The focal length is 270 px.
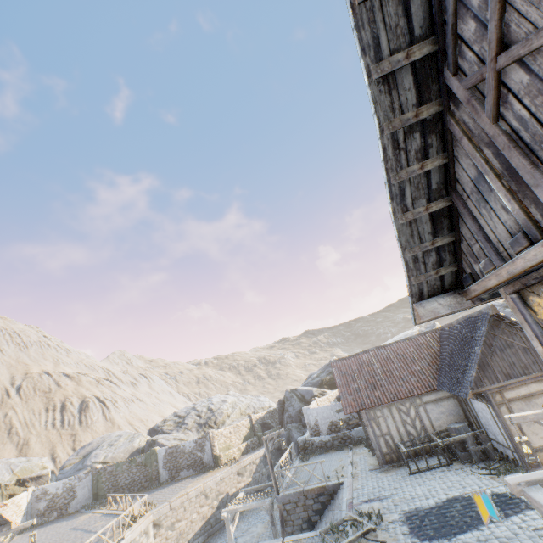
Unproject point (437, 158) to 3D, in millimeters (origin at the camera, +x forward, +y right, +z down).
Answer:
(2801, 1711, -1168)

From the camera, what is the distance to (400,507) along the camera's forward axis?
1066 centimetres

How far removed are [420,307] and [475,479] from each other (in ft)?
41.1

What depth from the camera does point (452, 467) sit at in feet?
41.3

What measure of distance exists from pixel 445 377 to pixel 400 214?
15047 mm

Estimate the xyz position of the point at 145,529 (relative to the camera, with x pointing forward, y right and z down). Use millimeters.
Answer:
(17859, -8288, 16939)

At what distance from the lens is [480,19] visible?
1921 mm

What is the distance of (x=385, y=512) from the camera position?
1062 centimetres

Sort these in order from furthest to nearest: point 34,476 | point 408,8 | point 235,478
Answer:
point 34,476 > point 235,478 > point 408,8

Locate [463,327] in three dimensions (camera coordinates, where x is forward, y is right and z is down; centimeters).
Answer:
(1402, 993, 287)

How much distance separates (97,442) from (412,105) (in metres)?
46.0

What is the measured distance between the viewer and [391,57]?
7.82 ft

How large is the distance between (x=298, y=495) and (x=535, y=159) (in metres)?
18.6

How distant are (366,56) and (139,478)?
36258 mm

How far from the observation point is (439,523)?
29.8 feet

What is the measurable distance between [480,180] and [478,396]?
1317cm

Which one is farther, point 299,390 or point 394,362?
point 299,390

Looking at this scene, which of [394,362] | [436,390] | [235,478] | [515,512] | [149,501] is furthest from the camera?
[235,478]

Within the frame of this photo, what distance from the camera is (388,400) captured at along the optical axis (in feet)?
51.4

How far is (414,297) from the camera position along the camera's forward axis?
3.66m

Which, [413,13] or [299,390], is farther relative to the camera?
[299,390]

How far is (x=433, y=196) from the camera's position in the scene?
9.88 feet
